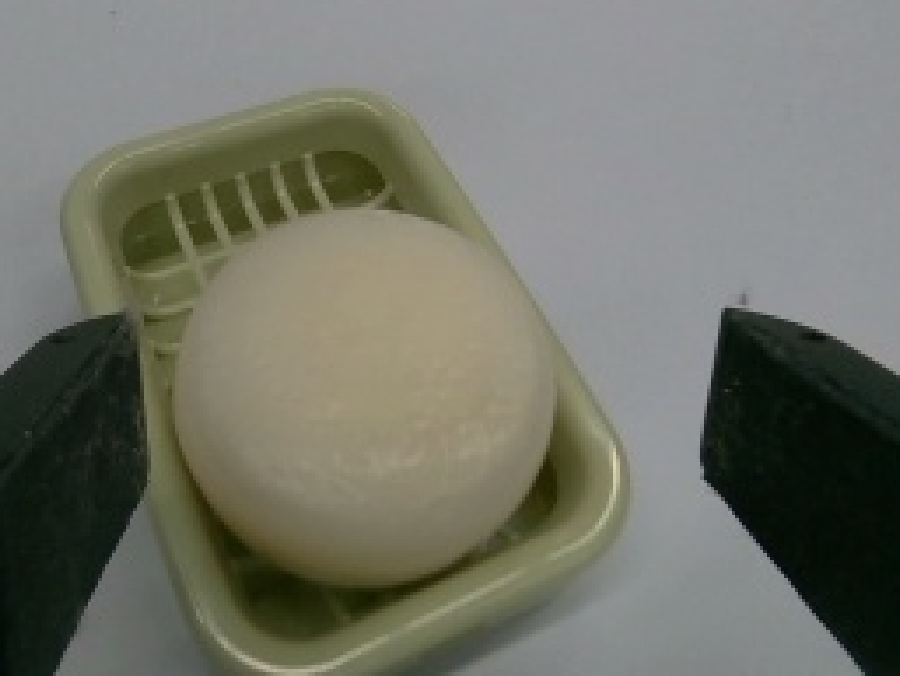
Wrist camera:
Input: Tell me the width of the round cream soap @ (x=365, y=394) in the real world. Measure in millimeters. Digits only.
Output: 69
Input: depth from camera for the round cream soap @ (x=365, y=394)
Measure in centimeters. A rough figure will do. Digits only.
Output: 13
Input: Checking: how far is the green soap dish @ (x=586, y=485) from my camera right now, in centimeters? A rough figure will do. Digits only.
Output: 14
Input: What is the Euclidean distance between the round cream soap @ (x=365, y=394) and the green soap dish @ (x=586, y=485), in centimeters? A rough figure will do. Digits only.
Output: 5
